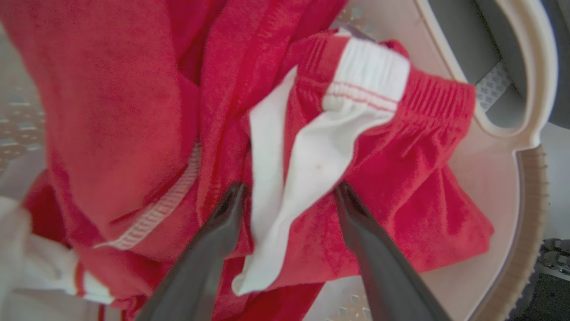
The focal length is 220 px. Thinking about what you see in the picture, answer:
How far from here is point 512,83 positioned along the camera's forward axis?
0.270m

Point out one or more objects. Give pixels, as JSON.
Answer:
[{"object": "clothing", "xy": [312, 147]}]

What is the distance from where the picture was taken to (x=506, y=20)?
22.8 centimetres
